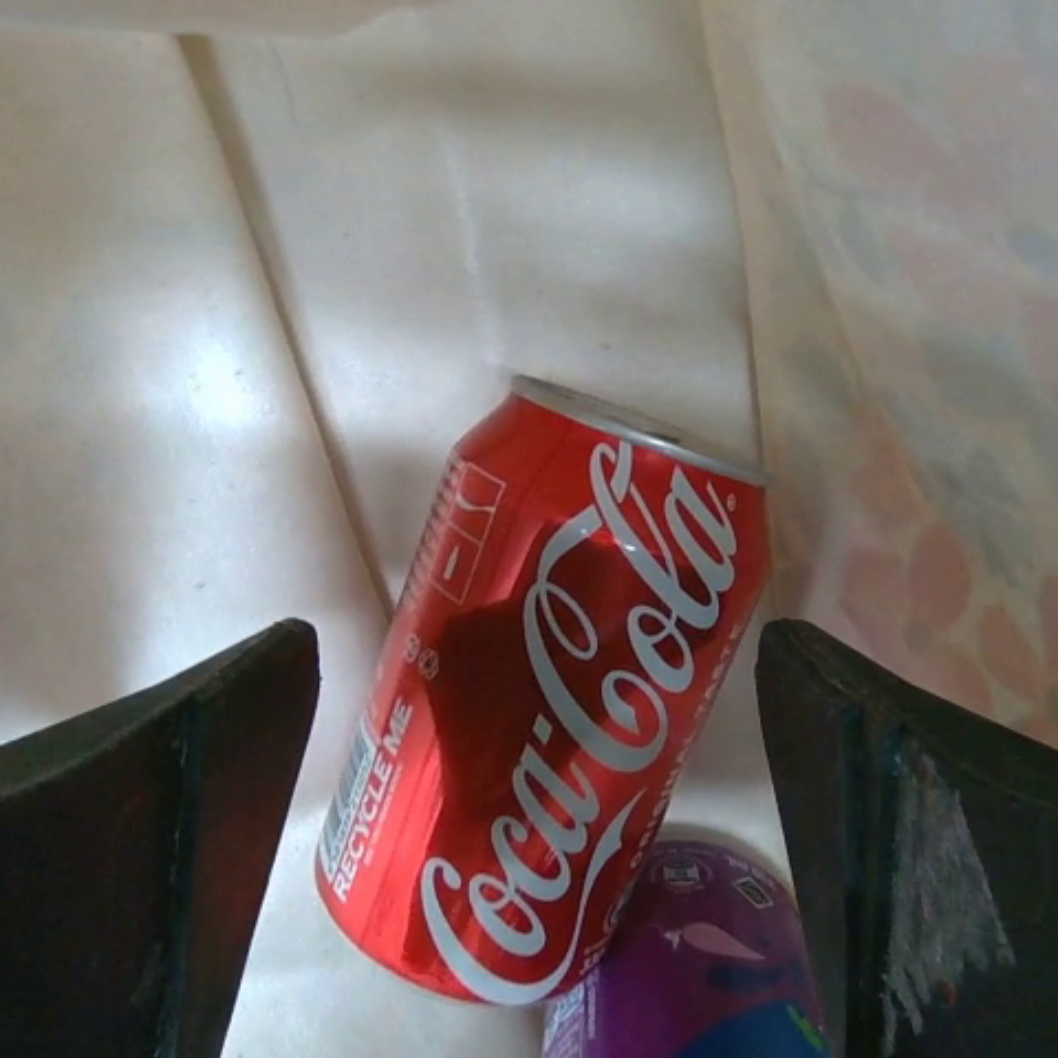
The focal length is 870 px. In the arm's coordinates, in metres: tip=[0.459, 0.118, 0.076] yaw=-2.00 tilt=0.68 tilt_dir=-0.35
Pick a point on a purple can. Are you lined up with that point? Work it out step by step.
Purple can: at (697, 981)
Where the gripper would land if lowered straight down: (538, 634)
Offset right in the image ≈ 0.031 m
Offset up in the image ≈ -0.073 m
Image right, in the arm's axes = (cos(yaw), sin(yaw)) = (cos(-2.00), sin(-2.00)) = (-0.416, -0.909)
Image up, in the arm's axes = (-sin(yaw), cos(yaw)) = (0.909, -0.416)
Move = offset right × image right + offset up × image up = 0.031 × (-0.416, -0.909) + (-0.073) × (0.909, -0.416) = (-0.079, 0.002) m
Target = tip + move = (0.459, 0.118) + (-0.079, 0.002) = (0.380, 0.120) m
Distance to move = √((-0.079)² + 0.002²) = 0.079 m
Lined up (within 0.02 m)? 0.079 ≥ 0.02, so no
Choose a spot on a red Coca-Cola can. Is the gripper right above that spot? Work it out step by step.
Red Coca-Cola can: at (563, 739)
Where the gripper would land if lowered straight down: (538, 634)
Offset right in the image ≈ 0.005 m
Offset up in the image ≈ -0.018 m
Image right, in the arm's axes = (cos(yaw), sin(yaw)) = (cos(-2.00), sin(-2.00)) = (-0.416, -0.909)
Image up, in the arm's axes = (-sin(yaw), cos(yaw)) = (0.909, -0.416)
Move = offset right × image right + offset up × image up = 0.005 × (-0.416, -0.909) + (-0.018) × (0.909, -0.416) = (-0.018, 0.003) m
Target = tip + move = (0.459, 0.118) + (-0.018, 0.003) = (0.441, 0.121) m
Distance to move = √((-0.018)² + 0.003²) = 0.018 m
Lined up (within 0.02 m)? 0.018 < 0.02, so yes
